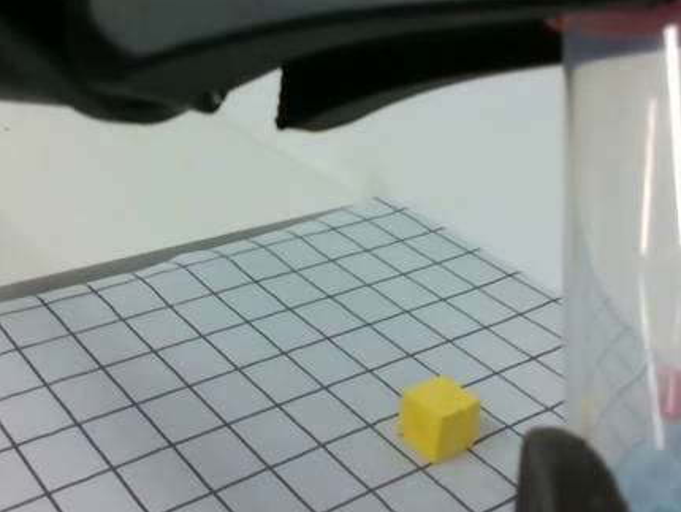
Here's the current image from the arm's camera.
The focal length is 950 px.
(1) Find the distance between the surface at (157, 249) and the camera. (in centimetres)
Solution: 77.9 centimetres
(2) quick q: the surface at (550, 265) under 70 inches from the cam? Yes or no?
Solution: yes
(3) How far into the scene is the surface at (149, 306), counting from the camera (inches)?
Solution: 27.2 inches
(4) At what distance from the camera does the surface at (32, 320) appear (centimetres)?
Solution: 66.1 centimetres
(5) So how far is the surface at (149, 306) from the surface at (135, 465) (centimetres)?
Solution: 16.5 centimetres
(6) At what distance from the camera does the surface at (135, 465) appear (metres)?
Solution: 0.549 metres
